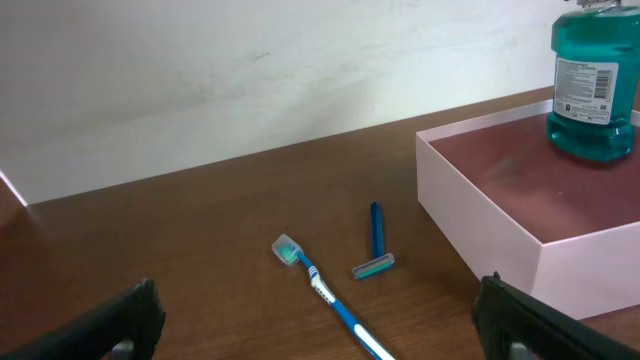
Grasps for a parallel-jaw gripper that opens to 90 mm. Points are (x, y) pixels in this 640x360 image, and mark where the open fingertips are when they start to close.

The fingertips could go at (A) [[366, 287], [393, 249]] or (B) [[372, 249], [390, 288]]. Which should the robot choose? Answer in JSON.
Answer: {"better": "B", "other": "slips"}

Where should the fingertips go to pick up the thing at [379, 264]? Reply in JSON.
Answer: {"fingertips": [[368, 249], [390, 290]]}

